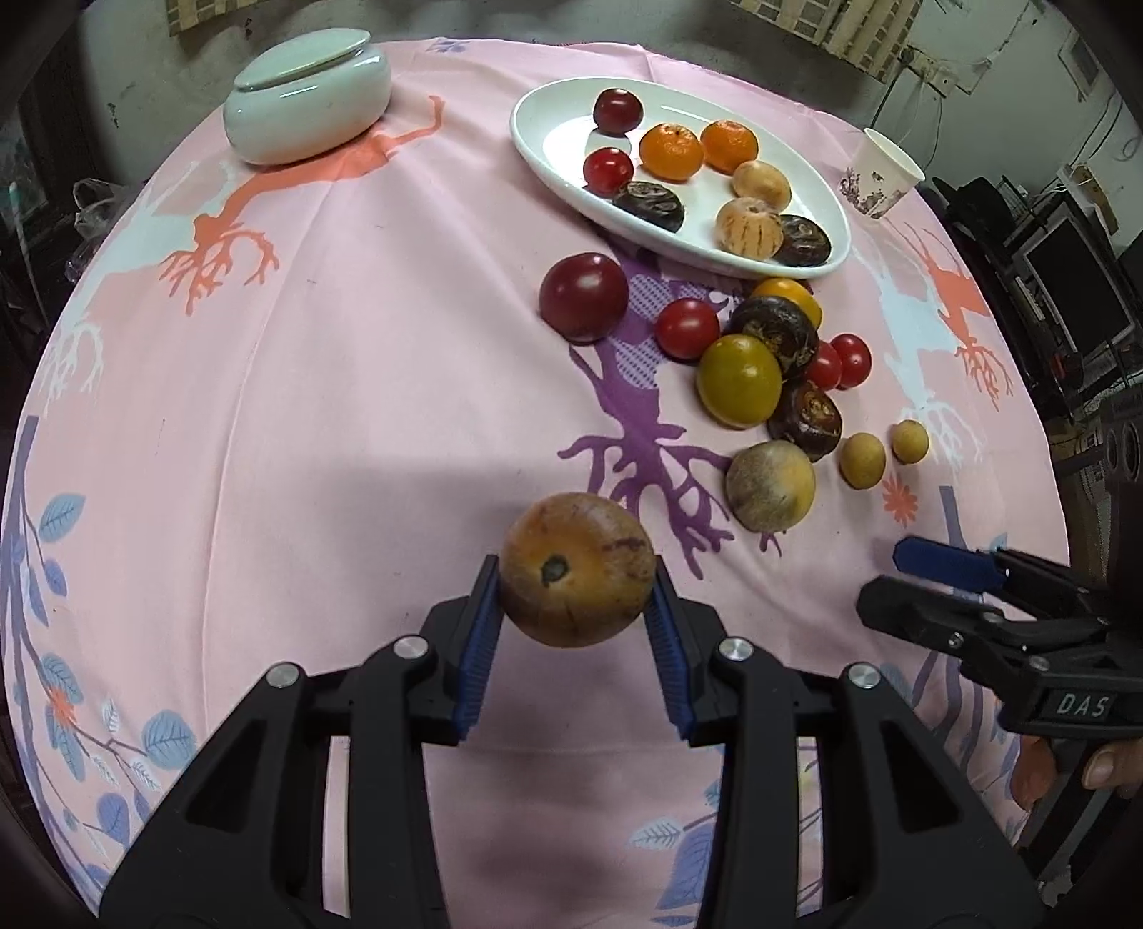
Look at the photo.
[request] Packing a shelf left to right in the order shown in the photo, does the paper cup go in after or before the round brown fruit at x=576, y=569?
[reply] After.
[request] If you stood behind the lens, would the dark red plum be on your right compared to the paper cup?
[reply] No.
[request] Does moving the tan fruit at x=770, y=487 rightward, as the camera sees it, eat into the gap between it and the dark red plum?
[reply] No.
[request] To make the paper cup as far from the camera as the yellow-green fruit at x=740, y=379, which way would the paper cup need to move, toward the camera or away from the camera?
[reply] Toward the camera.
